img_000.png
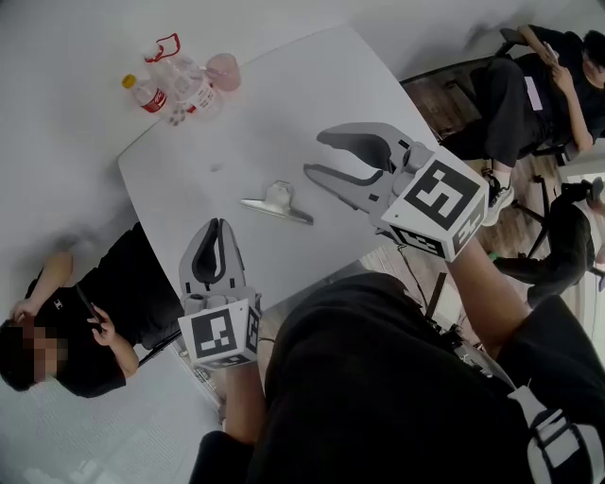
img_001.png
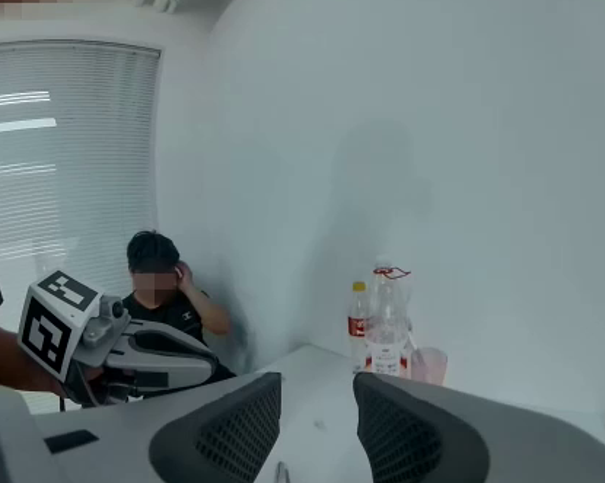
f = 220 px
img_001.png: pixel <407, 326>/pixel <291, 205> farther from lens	pixel <291, 205>
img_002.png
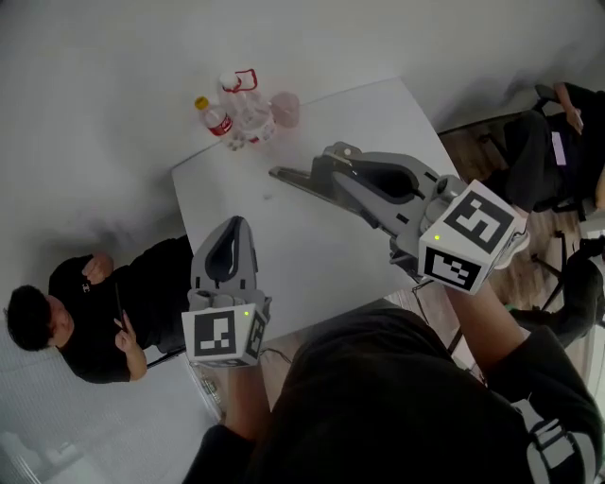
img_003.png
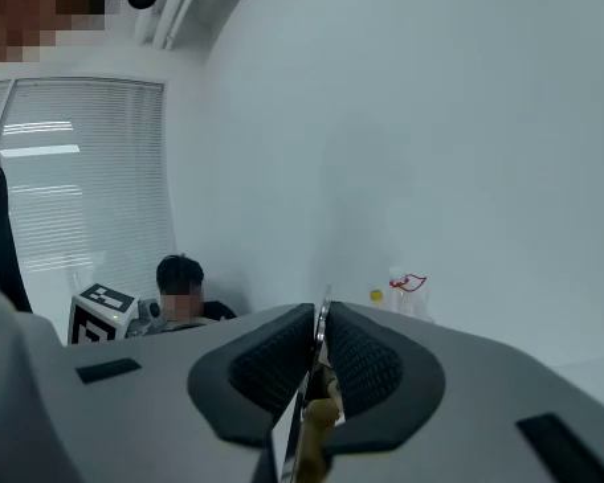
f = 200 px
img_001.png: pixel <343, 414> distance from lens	378 millimeters
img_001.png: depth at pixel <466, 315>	357 millimeters
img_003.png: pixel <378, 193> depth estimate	409 millimeters
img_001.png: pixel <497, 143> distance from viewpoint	298 millimeters
